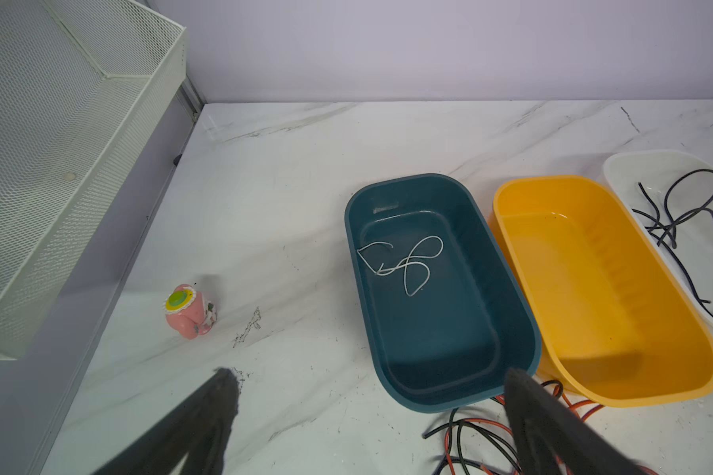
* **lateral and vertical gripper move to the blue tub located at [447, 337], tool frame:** 9.0 cm right / 15.4 cm down.
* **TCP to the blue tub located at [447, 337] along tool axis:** 16.7 cm.
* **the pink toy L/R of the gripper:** Left.
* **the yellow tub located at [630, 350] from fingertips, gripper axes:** 29.9 cm right / 16.3 cm down / 15.4 cm forward.
